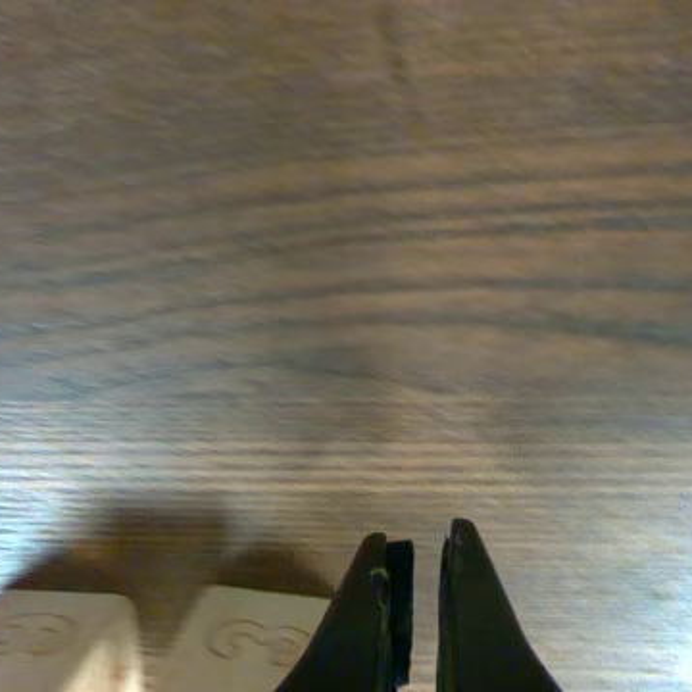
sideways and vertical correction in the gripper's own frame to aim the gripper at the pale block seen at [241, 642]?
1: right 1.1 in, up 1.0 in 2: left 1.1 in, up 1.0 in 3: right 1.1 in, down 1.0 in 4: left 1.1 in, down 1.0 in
4: left 1.1 in, down 1.0 in
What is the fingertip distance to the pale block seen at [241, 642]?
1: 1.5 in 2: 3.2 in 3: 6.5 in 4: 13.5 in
1: 1.5 in
